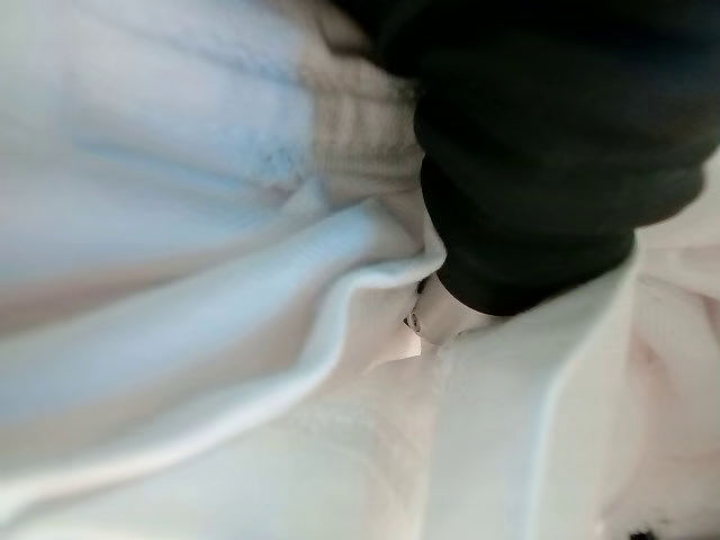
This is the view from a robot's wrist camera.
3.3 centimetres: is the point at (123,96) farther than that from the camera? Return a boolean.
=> True
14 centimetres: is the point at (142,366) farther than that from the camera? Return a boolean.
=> False
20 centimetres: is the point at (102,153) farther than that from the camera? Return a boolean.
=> False
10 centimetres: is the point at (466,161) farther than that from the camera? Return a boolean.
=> False
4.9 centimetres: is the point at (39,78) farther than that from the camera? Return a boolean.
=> True
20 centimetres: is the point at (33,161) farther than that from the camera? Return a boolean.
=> False
